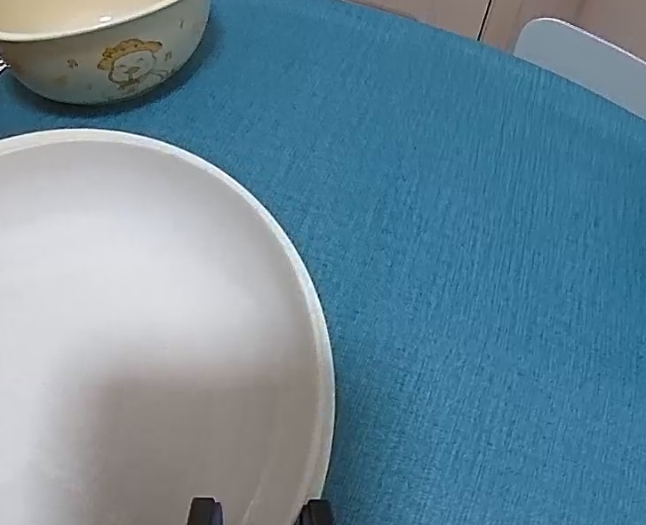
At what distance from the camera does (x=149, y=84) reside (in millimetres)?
204

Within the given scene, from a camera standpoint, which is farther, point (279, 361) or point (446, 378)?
point (446, 378)

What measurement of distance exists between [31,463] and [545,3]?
1.213 meters

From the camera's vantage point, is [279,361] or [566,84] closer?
[279,361]

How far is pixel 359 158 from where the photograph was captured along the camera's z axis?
0.663 feet

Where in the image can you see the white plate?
[42,376]

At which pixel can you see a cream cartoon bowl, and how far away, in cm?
(102, 12), 23.4 cm

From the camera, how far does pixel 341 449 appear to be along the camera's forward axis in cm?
14.4

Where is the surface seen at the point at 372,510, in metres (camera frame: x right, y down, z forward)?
(0.015, 0.066, 0.136)

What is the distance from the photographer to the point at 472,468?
14.5 cm

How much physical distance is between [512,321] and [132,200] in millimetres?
123

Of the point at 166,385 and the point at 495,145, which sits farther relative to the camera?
the point at 495,145

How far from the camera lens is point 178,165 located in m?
0.129

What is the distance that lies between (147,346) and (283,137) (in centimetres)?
10.5

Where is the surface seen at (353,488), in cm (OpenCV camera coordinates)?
(0.9, 6.1, 13.9)

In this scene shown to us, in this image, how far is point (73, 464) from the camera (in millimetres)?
120

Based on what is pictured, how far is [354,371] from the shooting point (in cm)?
15.7

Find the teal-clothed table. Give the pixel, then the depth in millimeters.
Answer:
(476,216), 194 millimeters

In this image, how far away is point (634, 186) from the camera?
219 millimetres

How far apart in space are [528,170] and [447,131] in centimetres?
3.6
